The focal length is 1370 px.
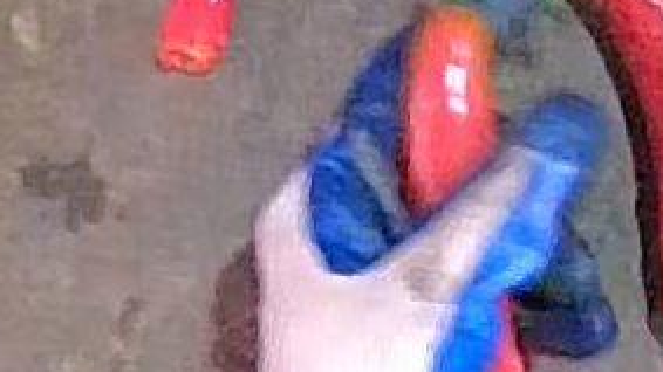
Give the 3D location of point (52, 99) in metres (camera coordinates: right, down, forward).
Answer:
(-0.079, -0.025, 0.397)

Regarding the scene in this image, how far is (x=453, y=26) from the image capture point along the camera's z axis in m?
0.323

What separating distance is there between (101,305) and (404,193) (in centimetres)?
11.7

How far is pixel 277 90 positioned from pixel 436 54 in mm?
74

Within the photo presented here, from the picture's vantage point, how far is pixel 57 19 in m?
0.394

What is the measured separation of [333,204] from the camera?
0.322 m

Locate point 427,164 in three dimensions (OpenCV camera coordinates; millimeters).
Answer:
(23, -5, 325)

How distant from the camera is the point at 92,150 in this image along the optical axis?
1.304ft

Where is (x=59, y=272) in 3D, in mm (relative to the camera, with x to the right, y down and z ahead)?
(-78, 25, 401)

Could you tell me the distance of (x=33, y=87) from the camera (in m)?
0.397

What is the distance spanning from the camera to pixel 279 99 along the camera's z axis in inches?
15.20

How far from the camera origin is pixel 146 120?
393 millimetres

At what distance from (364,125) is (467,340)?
6.3 cm

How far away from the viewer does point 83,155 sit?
1.305 feet

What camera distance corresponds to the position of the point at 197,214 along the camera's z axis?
0.393 metres

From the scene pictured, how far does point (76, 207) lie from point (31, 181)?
15 millimetres

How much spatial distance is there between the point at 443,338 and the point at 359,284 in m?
0.022

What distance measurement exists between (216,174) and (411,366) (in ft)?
0.394
